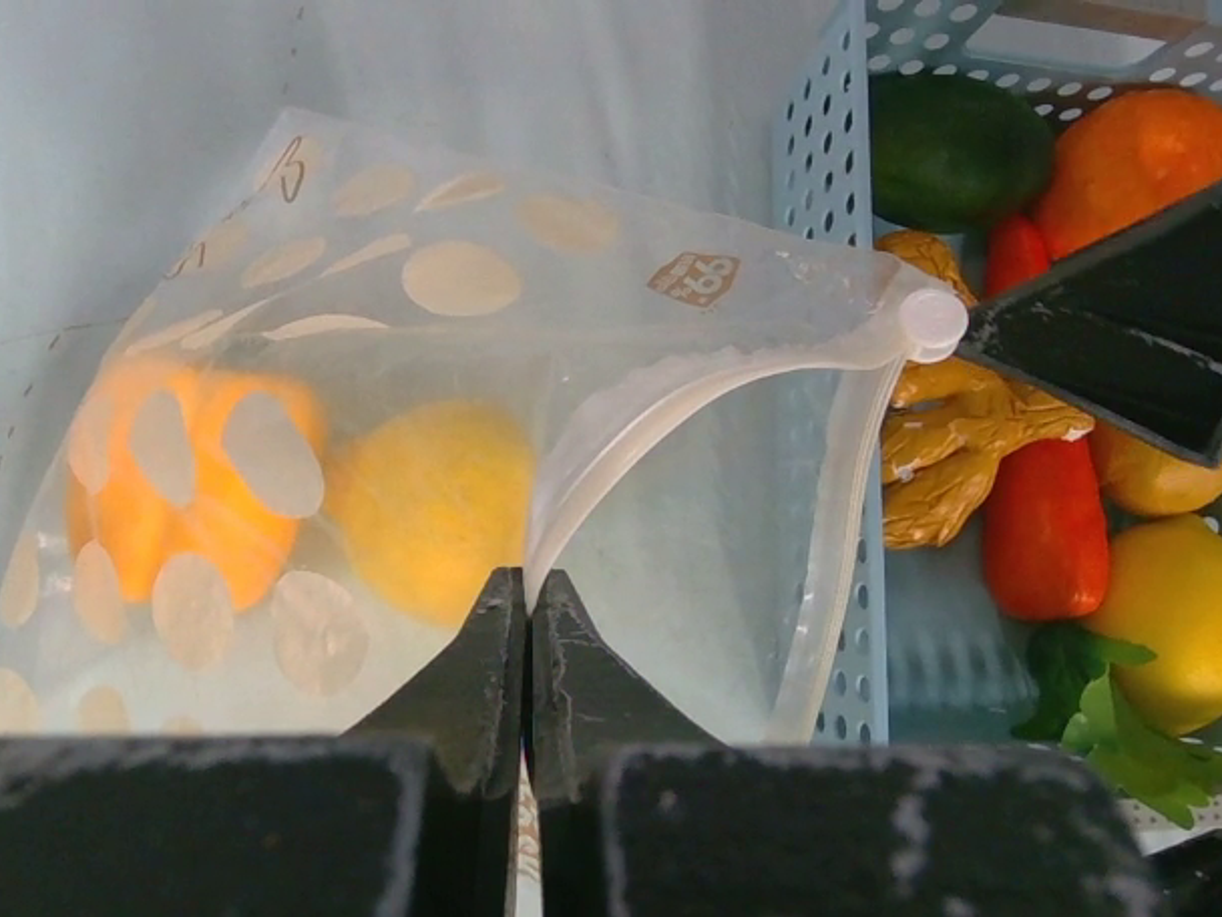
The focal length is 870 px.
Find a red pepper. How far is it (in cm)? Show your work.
Pixel: (1042, 541)
Endpoints: (1046, 441), (1046, 620)
Size in pixels = 620 - 441 = 179 px
True size ~ 7.1 cm
Depth = focal length * true size / size in pixels = 870 * 7.1 / 179 = 34.5 cm
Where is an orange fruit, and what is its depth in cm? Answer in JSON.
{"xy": [1160, 141], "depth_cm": 34.0}
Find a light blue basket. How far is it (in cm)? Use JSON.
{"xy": [929, 648], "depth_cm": 35.7}
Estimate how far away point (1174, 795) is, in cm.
28.0
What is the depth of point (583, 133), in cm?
35.5
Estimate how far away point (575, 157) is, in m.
0.354
